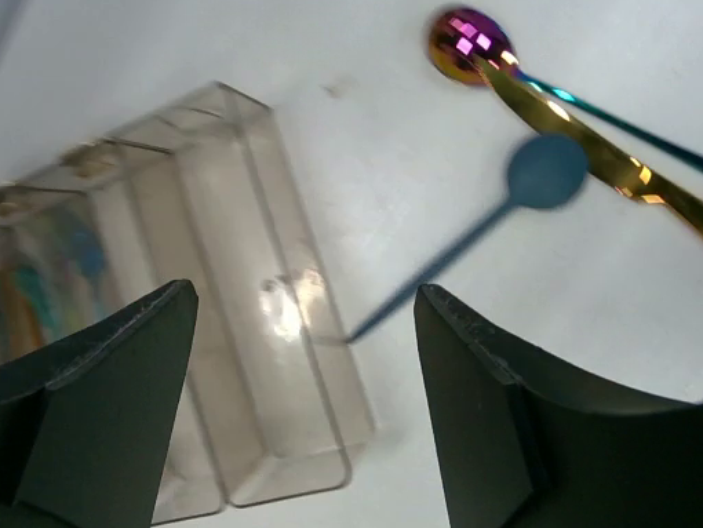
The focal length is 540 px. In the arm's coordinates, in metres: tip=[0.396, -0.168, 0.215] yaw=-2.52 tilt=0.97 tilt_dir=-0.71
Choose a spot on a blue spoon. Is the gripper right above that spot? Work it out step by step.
Blue spoon: at (547, 170)
Going straight down, the gripper lands at: (415, 276)
Gap right in the picture ≈ 0.075 m
Gap up in the picture ≈ 0.060 m
Picture right, in the arm's axes = (cos(yaw), sin(yaw)) = (cos(-2.52), sin(-2.52)) = (-0.813, -0.582)
Picture up, in the arm's axes = (-sin(yaw), cos(yaw)) = (0.582, -0.813)
Move = gap right × picture right + gap up × picture up = 0.075 × (-0.813, -0.582) + 0.060 × (0.582, -0.813) = (-0.026, -0.092) m
Target = tip + move = (0.396, -0.168) + (-0.026, -0.092) = (0.370, -0.260) m
Length of the move = √((-0.026)² + (-0.092)²) = 0.096 m
Lined up (within 0.02 m)? 0.096 ≥ 0.02, so no
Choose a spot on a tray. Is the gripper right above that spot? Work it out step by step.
Tray: at (226, 225)
Going straight down, the gripper lands at: (415, 276)
Gap right in the picture ≈ -0.129 m
Gap up in the picture ≈ 0.032 m
Picture right, in the arm's axes = (cos(yaw), sin(yaw)) = (cos(-2.52), sin(-2.52)) = (-0.813, -0.582)
Picture up, in the arm's axes = (-sin(yaw), cos(yaw)) = (0.582, -0.813)
Move = gap right × picture right + gap up × picture up = -0.129 × (-0.813, -0.582) + 0.032 × (0.582, -0.813) = (0.124, 0.049) m
Target = tip + move = (0.396, -0.168) + (0.124, 0.049) = (0.520, -0.119) m
Length of the move = √(0.124² + 0.049²) = 0.133 m
Lined up (within 0.02 m)? 0.133 ≥ 0.02, so no
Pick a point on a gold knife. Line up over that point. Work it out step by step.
Gold knife: at (605, 163)
Going straight down, the gripper lands at: (415, 276)
Gap right in the picture ≈ 0.106 m
Gap up in the picture ≈ 0.063 m
Picture right, in the arm's axes = (cos(yaw), sin(yaw)) = (cos(-2.52), sin(-2.52)) = (-0.813, -0.582)
Picture up, in the arm's axes = (-sin(yaw), cos(yaw)) = (0.582, -0.813)
Move = gap right × picture right + gap up × picture up = 0.106 × (-0.813, -0.582) + 0.063 × (0.582, -0.813) = (-0.050, -0.113) m
Target = tip + move = (0.396, -0.168) + (-0.050, -0.113) = (0.346, -0.281) m
Length of the move = √((-0.050)² + (-0.113)²) = 0.124 m
Lined up to begin with (within 0.02 m)? 0.124 ≥ 0.02, so no
